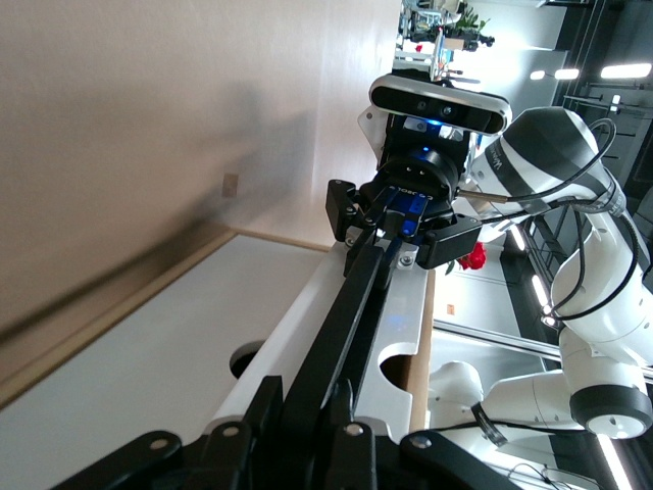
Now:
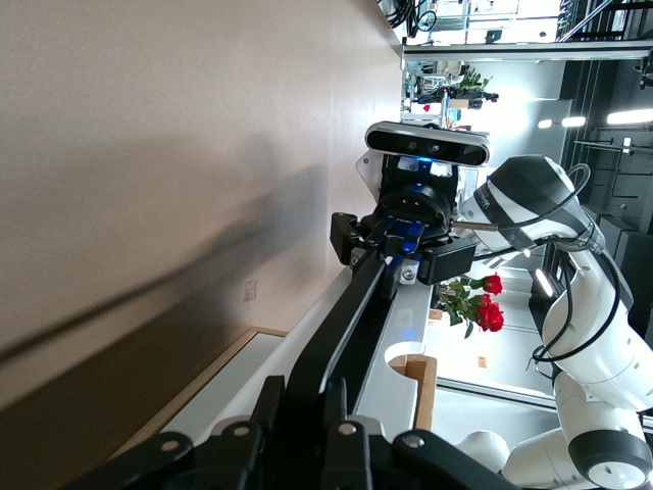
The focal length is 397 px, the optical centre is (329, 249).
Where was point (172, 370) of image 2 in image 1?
[137, 256]
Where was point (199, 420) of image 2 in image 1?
[168, 312]
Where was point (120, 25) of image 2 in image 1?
out of view
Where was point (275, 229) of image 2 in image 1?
[261, 122]
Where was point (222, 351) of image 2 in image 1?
[197, 248]
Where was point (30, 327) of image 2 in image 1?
out of view
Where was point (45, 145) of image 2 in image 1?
out of view
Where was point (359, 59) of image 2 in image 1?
out of view
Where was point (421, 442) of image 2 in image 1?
on the gripper
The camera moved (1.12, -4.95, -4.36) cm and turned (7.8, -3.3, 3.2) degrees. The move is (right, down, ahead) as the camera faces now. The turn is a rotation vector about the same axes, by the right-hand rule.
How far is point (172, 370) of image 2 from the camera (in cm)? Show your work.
Same point in image 1: (137, 256)
Lens distortion: small
With the camera's turn undone = (137, 256) rotated by (-7.8, 3.3, -3.2) degrees = (164, 320)
Parallax in y = 320 - 370 = -50 px
Pixels from centre = 320 - 249 = 71 px
Depth = (focal length × move down - pixels from centre × move ahead) / parallax = (397 × (-4.95) - 71 × (-4.36)) / (-50) = (-1965.15 - (-309.56)) / (-50) = -1655.59 / (-50) = 33.1 cm
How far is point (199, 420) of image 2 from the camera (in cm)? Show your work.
Same point in image 1: (168, 312)
Lens distortion: small
With the camera's turn undone = (168, 312) rotated by (-7.8, 3.3, -3.2) degrees = (195, 375)
Parallax in y = 375 - 420 = -45 px
Pixels from centre = 375 - 249 = 126 px
Depth = (focal length × move down - pixels from centre × move ahead) / parallax = (397 × (-4.95) - 126 × (-4.36)) / (-45) = (-1965.15 - (-549.36)) / (-45) = -1415.79 / (-45) = 31.5 cm
